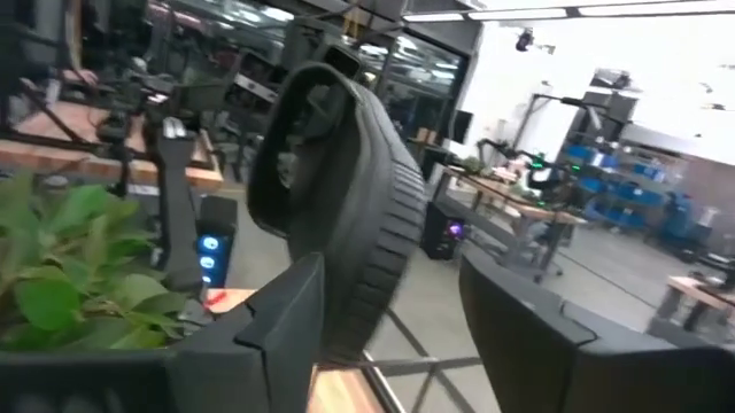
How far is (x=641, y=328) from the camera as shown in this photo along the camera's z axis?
339.4 centimetres

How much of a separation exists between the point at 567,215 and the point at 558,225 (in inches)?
5.26

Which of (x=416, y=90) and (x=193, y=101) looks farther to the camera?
(x=416, y=90)

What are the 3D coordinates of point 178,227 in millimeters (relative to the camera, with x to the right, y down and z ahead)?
(-318, 40, 636)

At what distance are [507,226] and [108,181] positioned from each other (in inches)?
125.78

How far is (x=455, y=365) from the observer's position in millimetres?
2306

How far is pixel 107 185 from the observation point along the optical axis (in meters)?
1.43

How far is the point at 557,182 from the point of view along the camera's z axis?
362.0 cm

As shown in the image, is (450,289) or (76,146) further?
(450,289)

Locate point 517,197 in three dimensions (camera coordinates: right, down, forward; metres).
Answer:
(1.412, -0.059, 3.469)

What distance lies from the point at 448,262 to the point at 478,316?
388.6 cm

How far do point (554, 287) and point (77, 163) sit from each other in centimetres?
400.0

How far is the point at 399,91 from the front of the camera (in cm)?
548.2

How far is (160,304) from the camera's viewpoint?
0.802ft

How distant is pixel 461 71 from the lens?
552.9 centimetres

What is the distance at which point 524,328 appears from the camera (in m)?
0.07

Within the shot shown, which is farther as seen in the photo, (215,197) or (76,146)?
(215,197)

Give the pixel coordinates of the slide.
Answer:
(345, 195)
